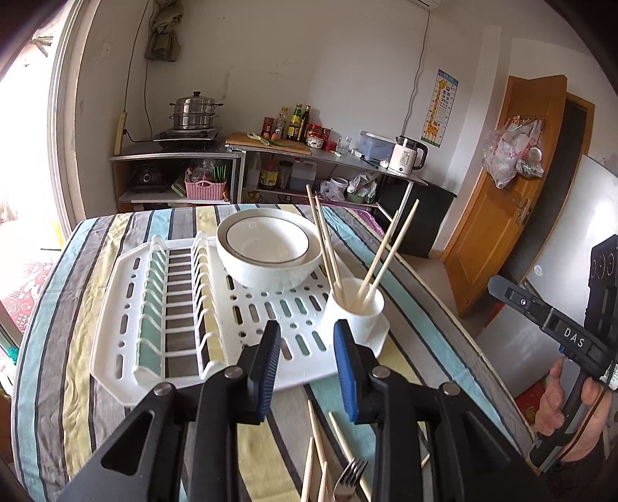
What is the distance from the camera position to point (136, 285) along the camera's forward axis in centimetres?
28.7

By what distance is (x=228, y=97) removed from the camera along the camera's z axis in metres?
1.176

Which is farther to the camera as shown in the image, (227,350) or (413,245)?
(413,245)

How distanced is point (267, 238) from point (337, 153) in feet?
3.874

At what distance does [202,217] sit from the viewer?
47.0 centimetres

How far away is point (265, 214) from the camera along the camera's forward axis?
1.247ft

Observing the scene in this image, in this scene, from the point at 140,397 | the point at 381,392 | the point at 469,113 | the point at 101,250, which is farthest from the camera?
the point at 469,113

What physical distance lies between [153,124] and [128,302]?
4.948ft

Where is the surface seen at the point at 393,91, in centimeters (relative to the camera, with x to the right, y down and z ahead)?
(63.4, -125.9, 129.3)

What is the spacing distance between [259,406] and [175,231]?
44.2 centimetres

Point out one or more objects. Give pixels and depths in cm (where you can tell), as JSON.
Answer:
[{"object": "kettle", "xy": [406, 154], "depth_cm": 118.5}, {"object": "white cup", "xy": [353, 311]}, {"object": "striped tablecloth", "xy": [77, 386]}, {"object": "fork", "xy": [348, 479]}, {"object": "steamer pot", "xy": [197, 112], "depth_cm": 96.0}, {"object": "white drying rack", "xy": [128, 320], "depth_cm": 23.9}]

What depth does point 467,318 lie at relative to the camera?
1.460 metres

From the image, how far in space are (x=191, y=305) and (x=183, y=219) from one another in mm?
247

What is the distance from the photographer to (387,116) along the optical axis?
4.631ft

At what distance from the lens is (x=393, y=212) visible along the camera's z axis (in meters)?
1.553

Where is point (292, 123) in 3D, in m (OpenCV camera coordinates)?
(-0.083, -0.911, 1.331)

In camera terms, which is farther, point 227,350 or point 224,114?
point 224,114

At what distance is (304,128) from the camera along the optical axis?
137.0 centimetres
